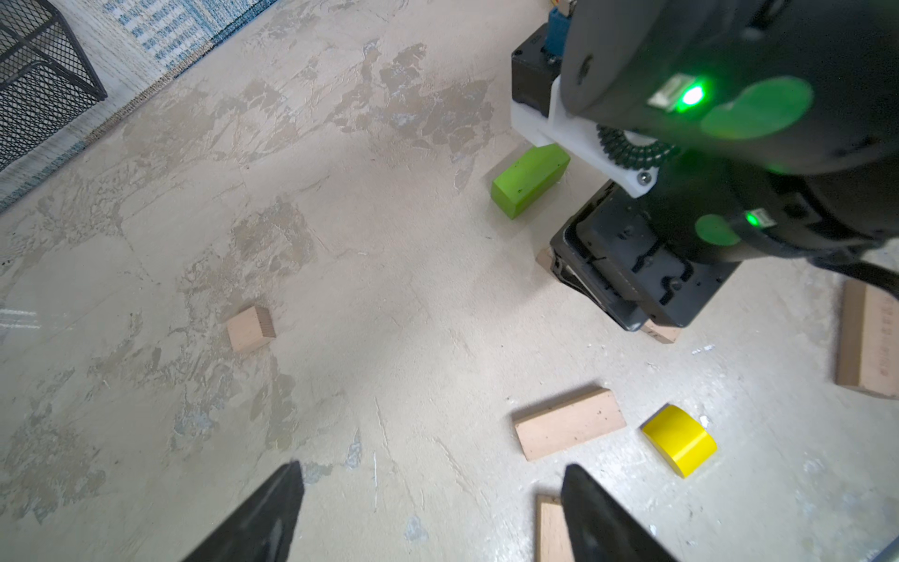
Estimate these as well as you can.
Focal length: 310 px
1. The small tan wooden cube @ <251, 330> sits toward which compass direction, east or west, if this photo was taken with the camera level and looking south?
A. west
B. east
B
2. In a horizontally flipped copy of this photo, is the green block @ <538, 168> to the right or left of the small tan wooden cube @ <251, 330>?
A. right
B. left
B
3. Could a small leftward step, from the camera's view, help line the gripper up with the green block @ <538, 168>?
A. yes
B. no
B
